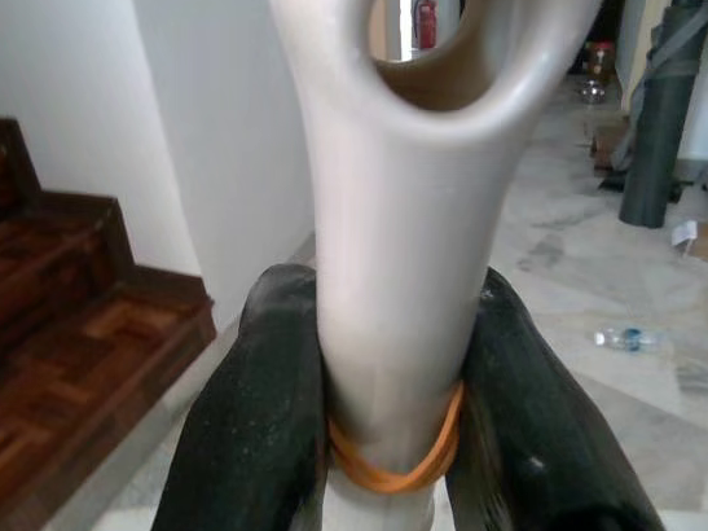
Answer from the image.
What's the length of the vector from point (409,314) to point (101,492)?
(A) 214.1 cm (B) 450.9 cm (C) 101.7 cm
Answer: (C) 101.7 cm
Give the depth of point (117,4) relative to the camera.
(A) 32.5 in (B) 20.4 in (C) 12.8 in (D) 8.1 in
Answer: (A) 32.5 in
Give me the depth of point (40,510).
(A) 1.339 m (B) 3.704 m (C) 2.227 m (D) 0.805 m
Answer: (D) 0.805 m
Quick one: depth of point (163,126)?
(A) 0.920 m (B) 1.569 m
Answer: (A) 0.920 m
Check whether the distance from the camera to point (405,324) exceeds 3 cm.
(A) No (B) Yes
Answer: (B) Yes
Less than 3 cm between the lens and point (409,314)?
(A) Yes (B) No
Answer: (B) No
